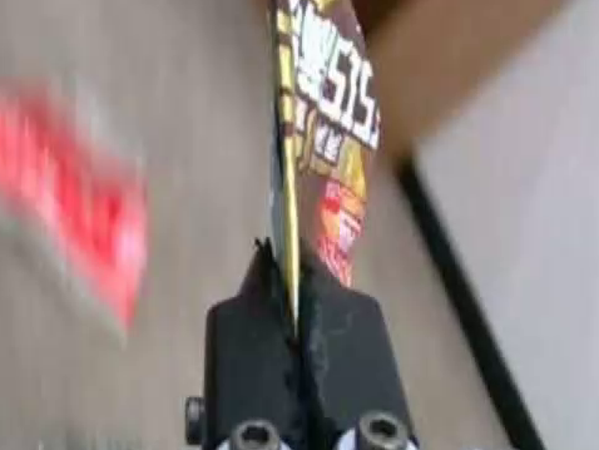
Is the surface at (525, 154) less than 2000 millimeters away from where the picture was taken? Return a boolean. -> true
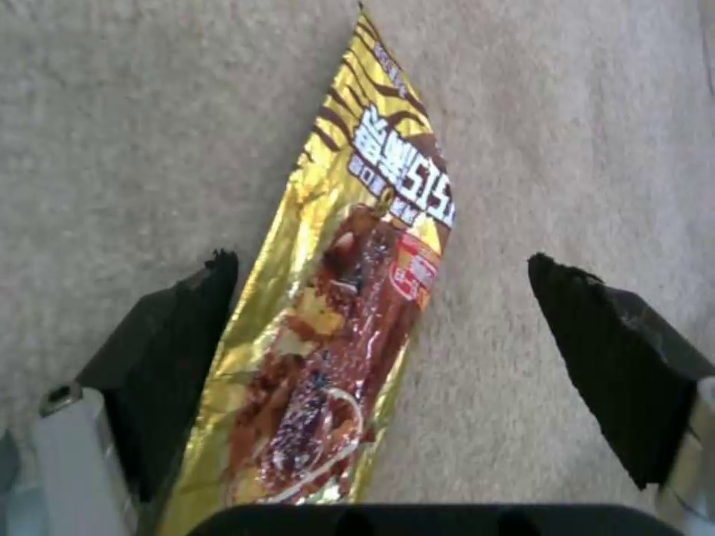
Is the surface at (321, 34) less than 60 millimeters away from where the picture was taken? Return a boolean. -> false
